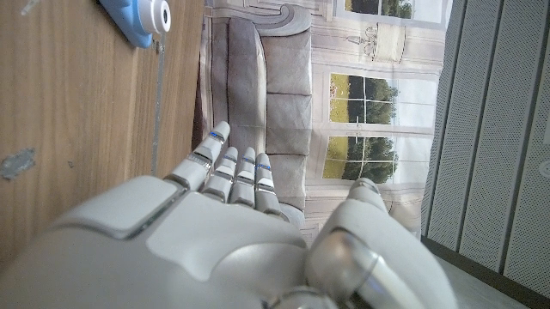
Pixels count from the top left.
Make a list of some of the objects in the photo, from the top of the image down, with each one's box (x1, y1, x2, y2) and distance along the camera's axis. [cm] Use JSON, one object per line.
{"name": "gray perforated metal panel", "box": [428, 0, 500, 250], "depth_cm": 117.6}
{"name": "gray perforated metal panel", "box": [421, 0, 466, 236], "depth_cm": 130.3}

